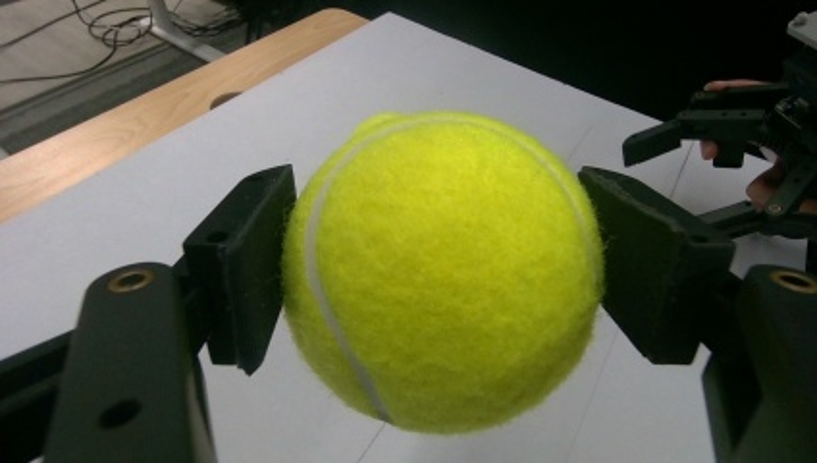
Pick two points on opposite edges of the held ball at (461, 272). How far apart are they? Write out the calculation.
Real size ≈ 6.9 cm
Endpoints: (284, 272), (602, 272)
Size in pixels = 602 - 284 = 318 px
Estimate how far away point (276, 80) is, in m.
0.436
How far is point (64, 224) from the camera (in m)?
0.299
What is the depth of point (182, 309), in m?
0.068
